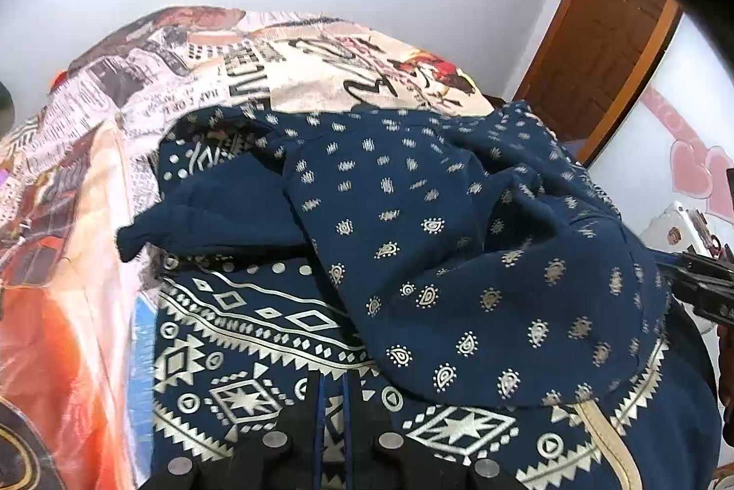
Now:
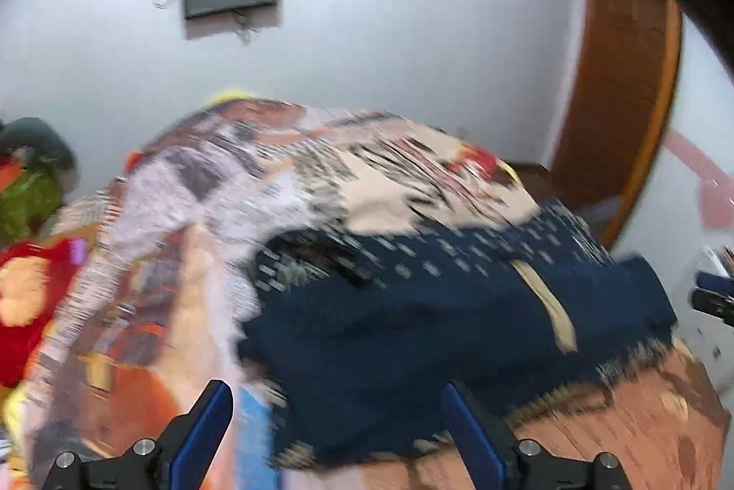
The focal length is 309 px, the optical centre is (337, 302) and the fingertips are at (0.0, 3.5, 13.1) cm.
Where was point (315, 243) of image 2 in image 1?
[223, 120]
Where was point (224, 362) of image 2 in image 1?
[122, 270]
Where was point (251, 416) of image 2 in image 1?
[142, 330]
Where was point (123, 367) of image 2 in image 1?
[12, 288]
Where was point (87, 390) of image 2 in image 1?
out of view
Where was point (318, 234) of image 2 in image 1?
[228, 110]
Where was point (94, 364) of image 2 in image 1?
out of view
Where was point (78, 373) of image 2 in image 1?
out of view
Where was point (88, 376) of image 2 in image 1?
out of view
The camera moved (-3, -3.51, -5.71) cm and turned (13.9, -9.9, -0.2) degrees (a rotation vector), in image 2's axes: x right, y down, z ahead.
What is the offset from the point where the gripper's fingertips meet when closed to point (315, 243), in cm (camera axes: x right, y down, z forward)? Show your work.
Match in image 1: (223, 120)
Lens distortion: too large to triangulate
Depth ≈ 31.9 cm
Right of the camera = (x - centre x) × depth / focal length = (315 - 337) × 31.9 / 309 = -2.3 cm
Down from the camera = (y - centre y) × depth / focal length = (243 - 302) × 31.9 / 309 = -6.1 cm
Offset = (right, down, depth) - fingertips = (-2.3, -6.1, 31.9) - (0.0, 3.5, 13.1) = (-2.3, -9.6, 18.8) cm
Would the fingertips close on that exact spot? no
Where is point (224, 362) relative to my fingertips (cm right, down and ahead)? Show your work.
Match in image 1: (122, 270)
Lens distortion: too large to triangulate
Depth ≈ 31.1 cm
Right of the camera ≈ -12.0 cm
Down from the camera ≈ 6.4 cm
Offset = (right, down, depth) - fingertips = (-12.0, 6.4, 31.1) - (0.0, 3.5, 13.1) = (-12.0, 2.9, 18.0) cm
Would the fingertips close on that exact spot? no
